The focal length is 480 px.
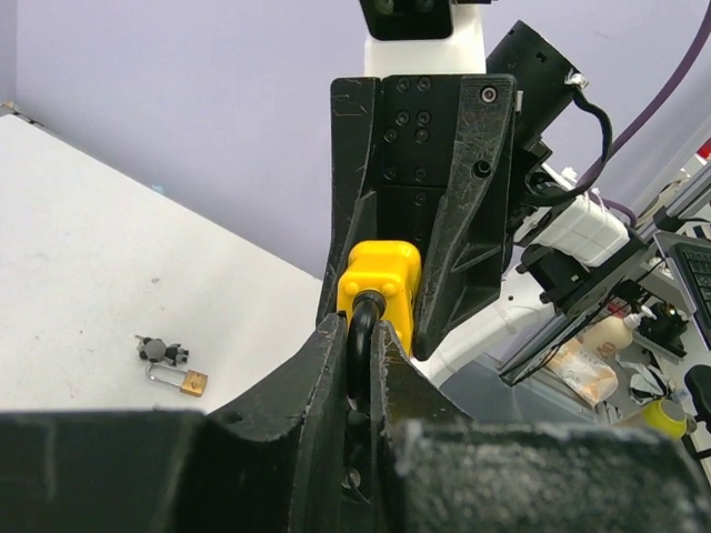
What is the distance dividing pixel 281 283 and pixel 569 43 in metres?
0.58

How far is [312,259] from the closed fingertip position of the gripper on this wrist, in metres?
0.78

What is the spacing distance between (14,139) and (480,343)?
795 mm

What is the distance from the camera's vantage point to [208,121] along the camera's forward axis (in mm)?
820

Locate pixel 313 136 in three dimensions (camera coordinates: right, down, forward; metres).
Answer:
(-0.067, -0.213, 0.792)

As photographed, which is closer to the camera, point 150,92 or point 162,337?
point 162,337

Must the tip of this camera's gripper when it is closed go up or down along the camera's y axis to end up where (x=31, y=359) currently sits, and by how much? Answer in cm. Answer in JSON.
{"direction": "down", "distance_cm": 8.8}

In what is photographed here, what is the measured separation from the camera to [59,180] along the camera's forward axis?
77.8 cm

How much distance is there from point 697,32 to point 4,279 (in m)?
0.96

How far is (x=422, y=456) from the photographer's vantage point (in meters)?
0.03

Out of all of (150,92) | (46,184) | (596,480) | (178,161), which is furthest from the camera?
(178,161)

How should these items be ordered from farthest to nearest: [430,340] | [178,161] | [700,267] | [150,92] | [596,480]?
[178,161], [150,92], [700,267], [430,340], [596,480]

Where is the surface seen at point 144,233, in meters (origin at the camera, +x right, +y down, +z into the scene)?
(-0.332, -0.052, 0.775)

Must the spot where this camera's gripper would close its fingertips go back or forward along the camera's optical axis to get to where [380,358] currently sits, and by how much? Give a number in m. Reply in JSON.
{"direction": "back", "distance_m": 0.042}

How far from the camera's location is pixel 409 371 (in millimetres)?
98

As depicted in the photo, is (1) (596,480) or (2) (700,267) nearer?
(1) (596,480)

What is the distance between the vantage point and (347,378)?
12.2 cm

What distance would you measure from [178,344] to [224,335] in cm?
7.5

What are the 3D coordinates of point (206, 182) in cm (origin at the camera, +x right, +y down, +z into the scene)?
(-26.9, -15.1, 88.4)

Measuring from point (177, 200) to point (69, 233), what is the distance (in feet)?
0.77

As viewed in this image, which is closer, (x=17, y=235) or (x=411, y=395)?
(x=411, y=395)

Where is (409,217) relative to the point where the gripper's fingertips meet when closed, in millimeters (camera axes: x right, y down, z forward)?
(25, -43, 84)

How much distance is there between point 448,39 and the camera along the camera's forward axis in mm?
219

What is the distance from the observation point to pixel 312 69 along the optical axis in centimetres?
73.4

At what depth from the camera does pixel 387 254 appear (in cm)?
17.1

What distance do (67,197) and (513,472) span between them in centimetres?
86.7

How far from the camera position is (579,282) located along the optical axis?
1.747 feet
